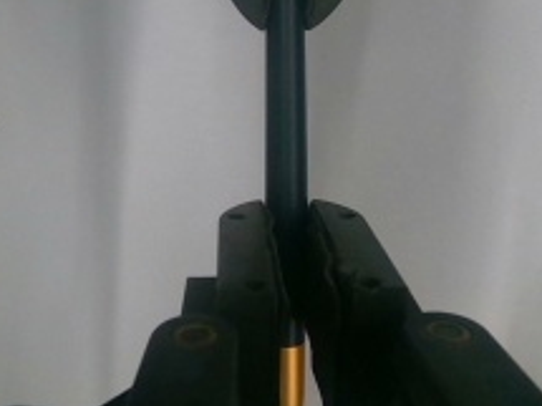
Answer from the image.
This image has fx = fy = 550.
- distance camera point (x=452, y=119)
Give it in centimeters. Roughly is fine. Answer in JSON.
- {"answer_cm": 21}
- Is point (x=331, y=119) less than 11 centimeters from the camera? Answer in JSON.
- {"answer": false}
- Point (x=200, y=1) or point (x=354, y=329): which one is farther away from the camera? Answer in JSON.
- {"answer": "point (x=200, y=1)"}
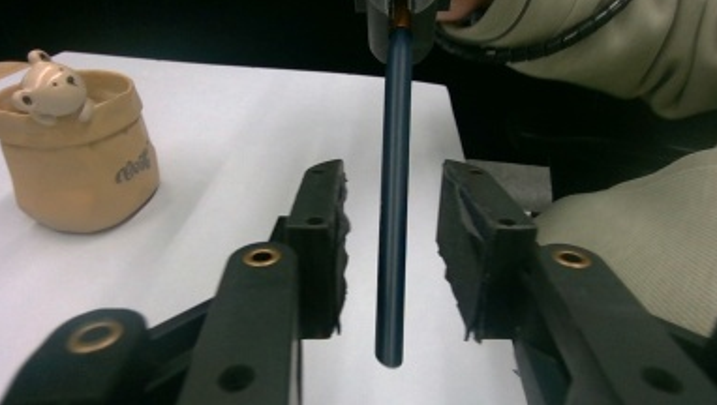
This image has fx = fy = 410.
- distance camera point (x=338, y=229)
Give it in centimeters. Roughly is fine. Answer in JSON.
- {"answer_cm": 9}
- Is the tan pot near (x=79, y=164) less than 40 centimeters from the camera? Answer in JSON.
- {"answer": true}
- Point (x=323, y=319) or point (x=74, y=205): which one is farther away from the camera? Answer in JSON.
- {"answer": "point (x=74, y=205)"}
